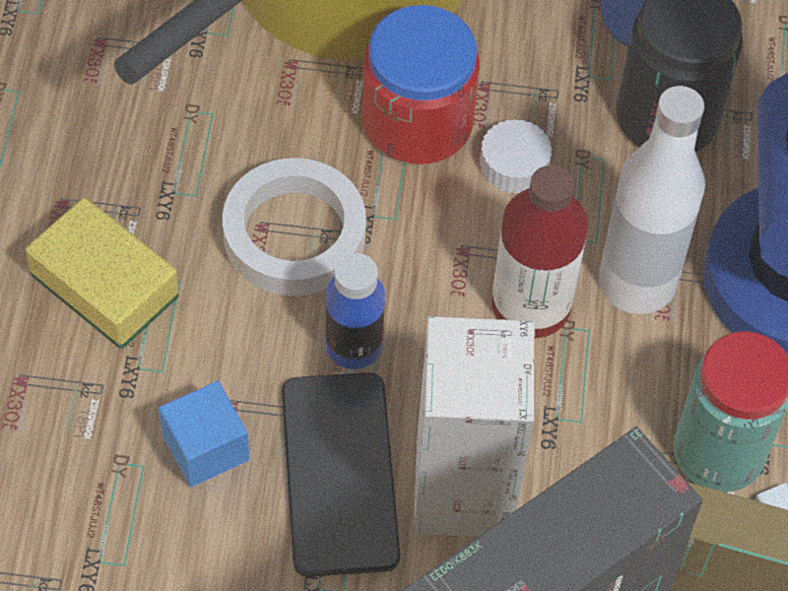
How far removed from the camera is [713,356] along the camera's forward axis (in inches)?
58.36

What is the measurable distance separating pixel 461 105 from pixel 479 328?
28.3 centimetres

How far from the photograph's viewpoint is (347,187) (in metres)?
1.666

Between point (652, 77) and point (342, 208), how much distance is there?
25.3 centimetres

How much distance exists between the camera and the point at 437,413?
4.564ft

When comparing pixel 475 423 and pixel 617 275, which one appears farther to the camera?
pixel 617 275

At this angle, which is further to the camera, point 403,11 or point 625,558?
point 403,11

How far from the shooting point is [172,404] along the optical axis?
1543 millimetres

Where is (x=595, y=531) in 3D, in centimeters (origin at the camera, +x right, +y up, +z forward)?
(11.3, -13.2, 122.3)

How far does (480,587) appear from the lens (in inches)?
47.40

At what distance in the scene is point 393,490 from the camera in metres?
1.559

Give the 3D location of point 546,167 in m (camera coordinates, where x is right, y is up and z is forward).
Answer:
(0.105, 0.088, 1.510)

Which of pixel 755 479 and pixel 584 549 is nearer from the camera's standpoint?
pixel 584 549

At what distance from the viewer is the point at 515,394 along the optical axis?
4.592 ft

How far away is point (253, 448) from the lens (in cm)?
158.0

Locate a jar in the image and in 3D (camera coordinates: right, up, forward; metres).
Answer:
(733, 412), at (0.228, -0.078, 1.469)

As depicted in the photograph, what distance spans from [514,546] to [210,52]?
669 millimetres

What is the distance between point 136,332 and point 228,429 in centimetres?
13.1
